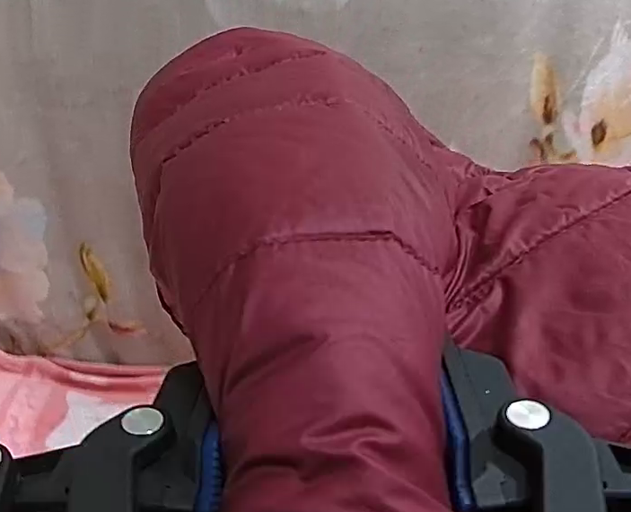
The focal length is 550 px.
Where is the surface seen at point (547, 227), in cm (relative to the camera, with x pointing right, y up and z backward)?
(6.4, 0.6, -14.4)

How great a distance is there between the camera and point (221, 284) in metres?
0.094

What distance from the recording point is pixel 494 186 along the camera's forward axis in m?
0.158

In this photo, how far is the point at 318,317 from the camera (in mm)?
82

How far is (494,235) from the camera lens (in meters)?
0.147

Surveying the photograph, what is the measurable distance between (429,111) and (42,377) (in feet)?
1.716

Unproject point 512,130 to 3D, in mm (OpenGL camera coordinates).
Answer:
(212, 131, -555)

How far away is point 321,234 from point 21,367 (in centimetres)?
61.1

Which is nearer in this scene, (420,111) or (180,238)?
(180,238)

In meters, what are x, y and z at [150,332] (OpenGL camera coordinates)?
(-0.186, -0.090, -0.607)

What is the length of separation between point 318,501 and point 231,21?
0.456 meters

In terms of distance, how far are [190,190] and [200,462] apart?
58 mm

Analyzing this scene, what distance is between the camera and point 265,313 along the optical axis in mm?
85

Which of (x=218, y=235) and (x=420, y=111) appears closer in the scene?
(x=218, y=235)

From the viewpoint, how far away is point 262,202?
10.1 cm

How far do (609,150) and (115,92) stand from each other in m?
0.559

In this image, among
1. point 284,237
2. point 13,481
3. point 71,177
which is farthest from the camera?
point 71,177

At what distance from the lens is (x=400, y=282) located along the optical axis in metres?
0.092

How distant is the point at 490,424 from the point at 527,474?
1.1cm

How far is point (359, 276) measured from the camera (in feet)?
0.293

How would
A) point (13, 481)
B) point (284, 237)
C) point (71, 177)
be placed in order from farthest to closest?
point (71, 177) → point (284, 237) → point (13, 481)

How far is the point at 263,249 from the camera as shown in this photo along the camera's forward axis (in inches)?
3.64

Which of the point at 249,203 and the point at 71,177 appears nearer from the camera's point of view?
the point at 249,203
